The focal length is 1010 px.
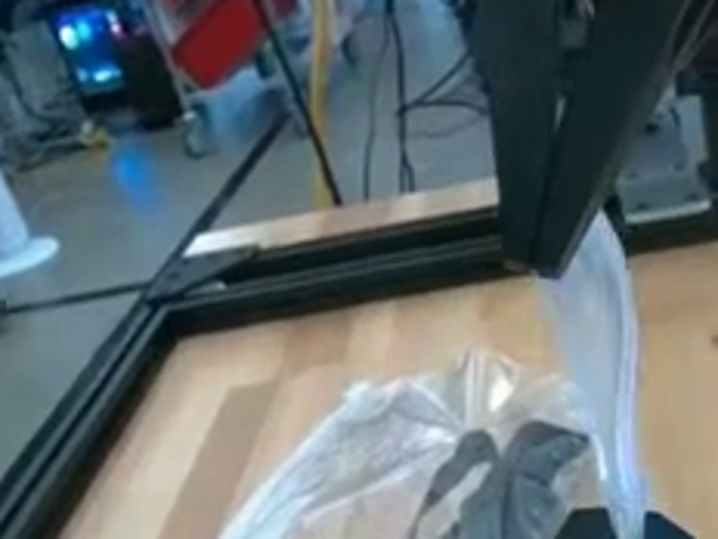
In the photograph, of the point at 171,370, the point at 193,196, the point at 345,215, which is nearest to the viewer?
the point at 171,370

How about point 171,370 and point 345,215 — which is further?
point 345,215

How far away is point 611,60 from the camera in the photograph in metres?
0.141

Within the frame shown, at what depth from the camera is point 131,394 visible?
0.576 meters

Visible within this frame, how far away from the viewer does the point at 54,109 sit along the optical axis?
14.430 feet

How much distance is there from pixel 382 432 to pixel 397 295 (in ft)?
0.566

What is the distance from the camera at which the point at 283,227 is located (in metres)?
0.773

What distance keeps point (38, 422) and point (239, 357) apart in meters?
1.935

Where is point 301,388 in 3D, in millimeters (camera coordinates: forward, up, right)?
(541, -64, -29)

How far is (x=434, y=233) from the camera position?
649mm

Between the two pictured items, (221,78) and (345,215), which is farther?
(221,78)

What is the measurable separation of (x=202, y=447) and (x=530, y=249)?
39.6 centimetres

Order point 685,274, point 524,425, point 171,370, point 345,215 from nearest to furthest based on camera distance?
point 524,425
point 685,274
point 171,370
point 345,215

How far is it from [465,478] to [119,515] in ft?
0.595

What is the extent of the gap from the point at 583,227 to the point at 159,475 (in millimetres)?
395

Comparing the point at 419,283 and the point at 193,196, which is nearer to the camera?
the point at 419,283

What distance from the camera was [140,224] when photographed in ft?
11.898

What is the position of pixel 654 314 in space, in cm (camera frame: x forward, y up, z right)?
(50.8, -2.3, 15.4)

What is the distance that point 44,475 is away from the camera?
498 mm

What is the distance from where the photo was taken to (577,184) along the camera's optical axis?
14.1 cm

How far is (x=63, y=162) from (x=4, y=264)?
4.189ft

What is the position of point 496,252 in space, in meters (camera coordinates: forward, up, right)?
(0.597, 0.010, 0.083)

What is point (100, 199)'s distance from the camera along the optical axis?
4.059 metres
